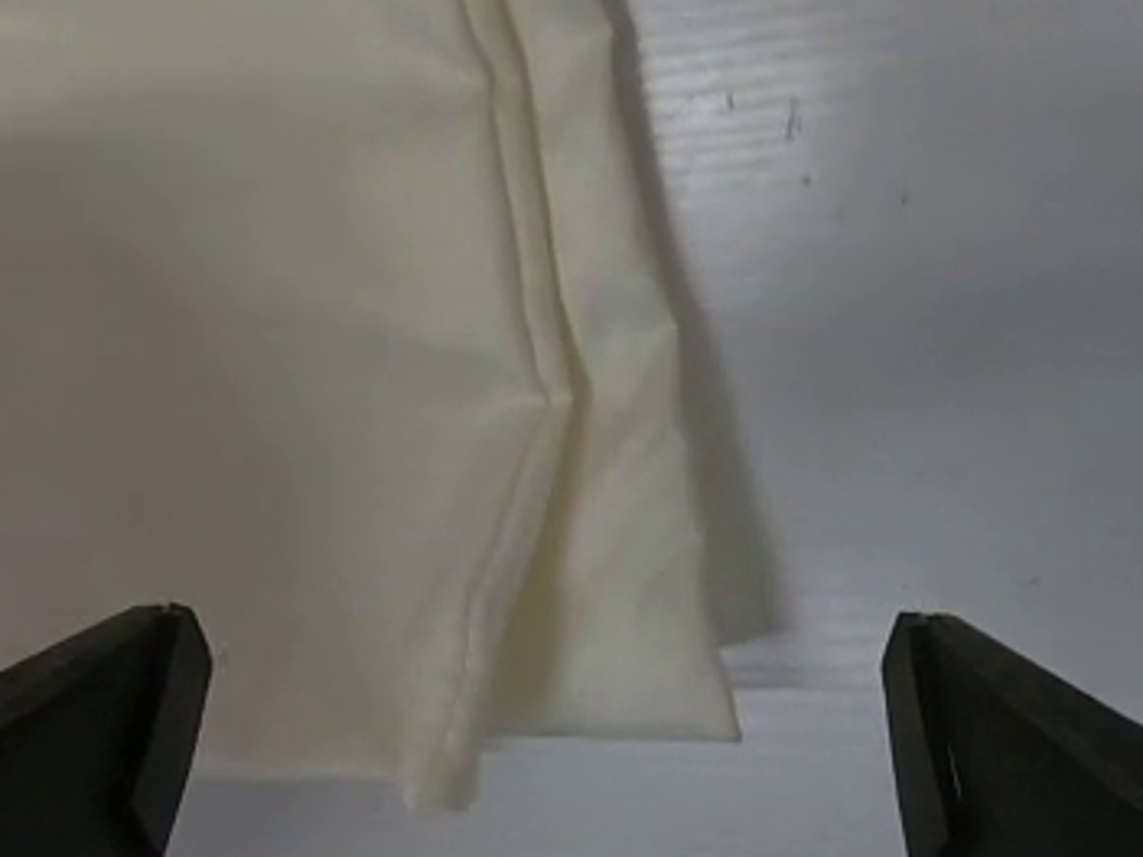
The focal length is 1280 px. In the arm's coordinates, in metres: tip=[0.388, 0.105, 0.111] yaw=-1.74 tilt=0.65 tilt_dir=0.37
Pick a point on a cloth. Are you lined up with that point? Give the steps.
Cloth: pixel (79, 190)
Where the gripper would land if it went straight down: (750, 429)
Gap right in the image ≈ -0.141 m
Gap up in the image ≈ 0.038 m
Image right, in the arm's axes = (cos(yaw), sin(yaw)) = (cos(-1.74), sin(-1.74)) = (-0.168, -0.986)
Image up, in the arm's axes = (-sin(yaw), cos(yaw)) = (0.986, -0.168)
Move = gap right × image right + gap up × image up = -0.141 × (-0.168, -0.986) + 0.038 × (0.986, -0.168) = (0.061, 0.133) m
New position = tip + move = (0.388, 0.105) + (0.061, 0.133) = (0.449, 0.238) m
Length of the move = √(0.061² + 0.133²) = 0.146 m
Lined up (within 0.02 m)? 0.146 ≥ 0.02, so no
